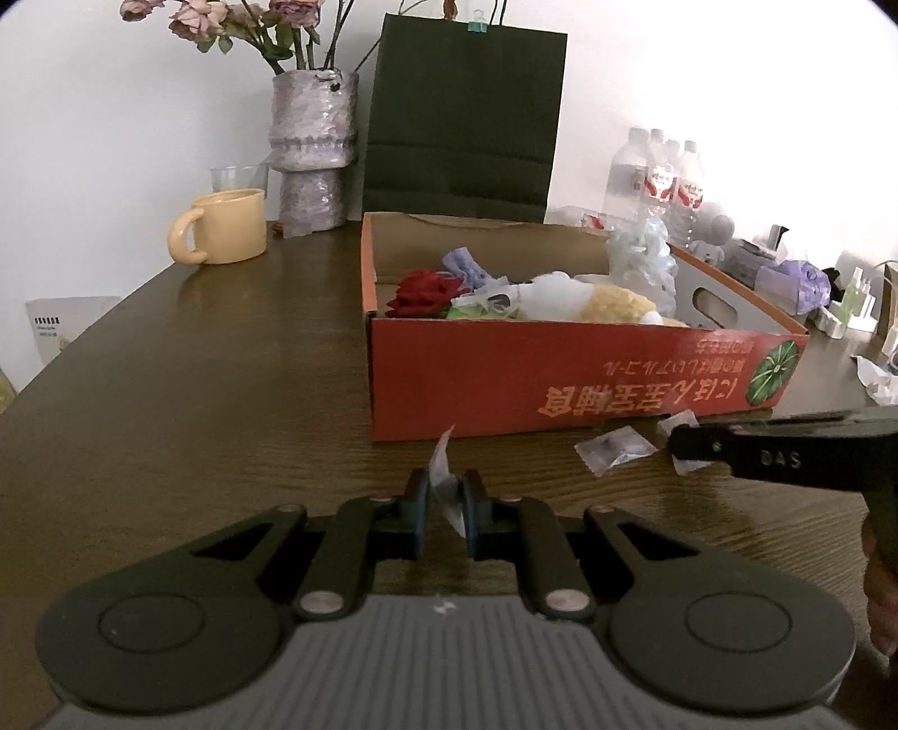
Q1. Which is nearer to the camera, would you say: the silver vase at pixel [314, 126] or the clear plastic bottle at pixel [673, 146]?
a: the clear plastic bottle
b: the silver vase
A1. b

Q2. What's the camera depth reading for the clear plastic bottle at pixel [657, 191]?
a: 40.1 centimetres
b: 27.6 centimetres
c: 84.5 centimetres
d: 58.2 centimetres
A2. d

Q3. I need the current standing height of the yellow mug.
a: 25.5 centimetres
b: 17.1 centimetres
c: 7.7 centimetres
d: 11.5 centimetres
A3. c

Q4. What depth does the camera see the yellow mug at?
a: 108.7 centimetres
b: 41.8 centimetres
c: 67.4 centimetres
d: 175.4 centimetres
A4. b

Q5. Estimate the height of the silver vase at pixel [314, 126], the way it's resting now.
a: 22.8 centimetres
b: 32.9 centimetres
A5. a

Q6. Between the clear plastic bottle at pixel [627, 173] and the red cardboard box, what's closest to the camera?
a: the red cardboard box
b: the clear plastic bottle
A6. a

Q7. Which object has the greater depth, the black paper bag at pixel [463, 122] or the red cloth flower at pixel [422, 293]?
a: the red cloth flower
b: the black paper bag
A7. b

